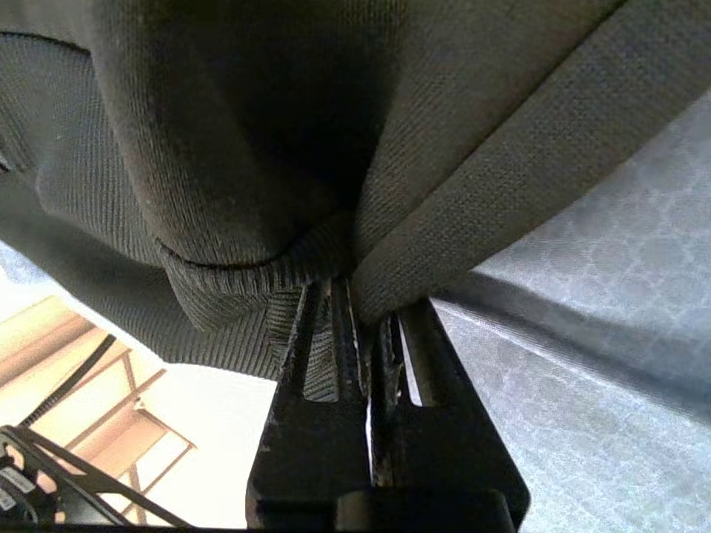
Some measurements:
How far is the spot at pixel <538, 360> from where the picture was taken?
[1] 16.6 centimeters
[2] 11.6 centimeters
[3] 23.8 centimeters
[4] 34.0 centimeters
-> [2]
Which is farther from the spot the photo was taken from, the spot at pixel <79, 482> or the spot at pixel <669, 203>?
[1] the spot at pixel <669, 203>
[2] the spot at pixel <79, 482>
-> [2]
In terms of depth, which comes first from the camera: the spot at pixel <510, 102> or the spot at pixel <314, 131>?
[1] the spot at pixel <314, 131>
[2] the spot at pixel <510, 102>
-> [2]
